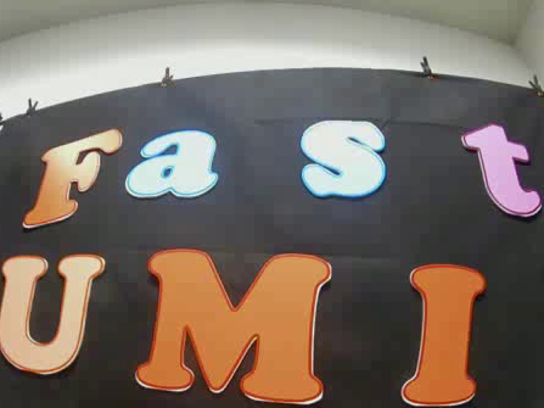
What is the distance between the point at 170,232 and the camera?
2.545 ft

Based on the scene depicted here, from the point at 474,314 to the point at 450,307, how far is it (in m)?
0.050

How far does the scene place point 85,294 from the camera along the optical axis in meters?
0.696

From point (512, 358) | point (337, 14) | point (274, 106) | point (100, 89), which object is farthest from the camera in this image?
point (337, 14)

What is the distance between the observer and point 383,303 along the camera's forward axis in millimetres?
641

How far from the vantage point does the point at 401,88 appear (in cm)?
106.4

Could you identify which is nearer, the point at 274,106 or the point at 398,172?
the point at 398,172

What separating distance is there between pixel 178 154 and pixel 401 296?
2.054 ft

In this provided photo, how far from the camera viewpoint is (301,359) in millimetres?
594

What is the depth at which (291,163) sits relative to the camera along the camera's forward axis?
870 millimetres

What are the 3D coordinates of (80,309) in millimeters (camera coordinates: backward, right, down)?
(-675, -375, 222)

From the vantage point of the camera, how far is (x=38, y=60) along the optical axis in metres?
1.582

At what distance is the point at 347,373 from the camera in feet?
1.911

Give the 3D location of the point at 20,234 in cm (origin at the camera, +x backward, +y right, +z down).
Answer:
(-82.5, -61.5, 5.1)

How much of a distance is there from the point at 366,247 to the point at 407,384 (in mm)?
286

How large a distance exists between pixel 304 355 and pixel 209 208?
1.269 feet

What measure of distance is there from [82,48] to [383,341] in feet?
6.023

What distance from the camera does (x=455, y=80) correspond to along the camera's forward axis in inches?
43.17

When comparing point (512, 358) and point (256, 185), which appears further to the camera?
point (256, 185)

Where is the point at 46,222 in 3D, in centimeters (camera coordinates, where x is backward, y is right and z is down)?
(-84.4, -54.1, 2.4)

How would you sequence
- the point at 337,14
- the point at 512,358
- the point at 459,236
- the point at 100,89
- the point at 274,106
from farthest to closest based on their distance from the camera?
the point at 337,14 → the point at 100,89 → the point at 274,106 → the point at 459,236 → the point at 512,358

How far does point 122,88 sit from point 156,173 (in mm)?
631

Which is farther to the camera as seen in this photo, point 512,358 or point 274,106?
point 274,106
